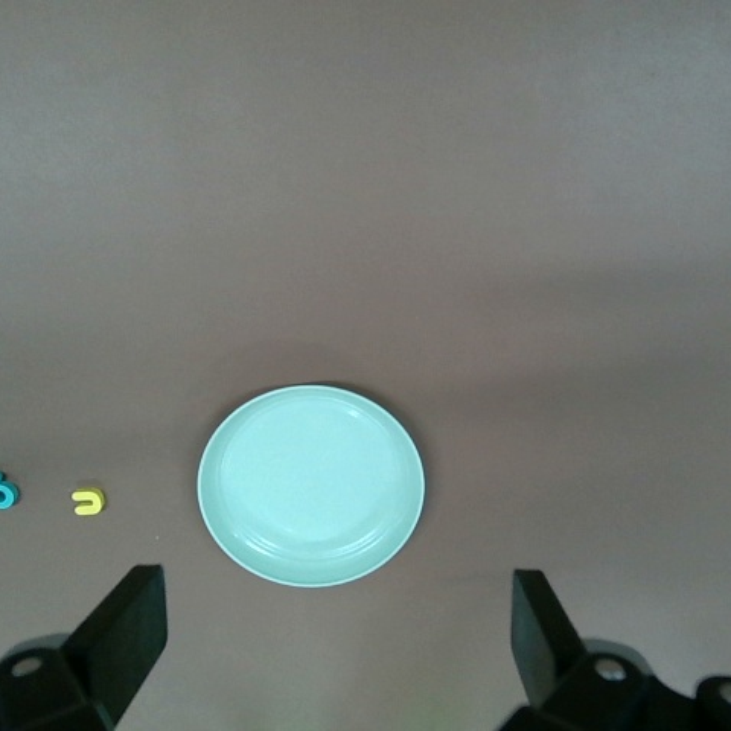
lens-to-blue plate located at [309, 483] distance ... 54cm.
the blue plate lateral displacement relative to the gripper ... Left: 5cm.
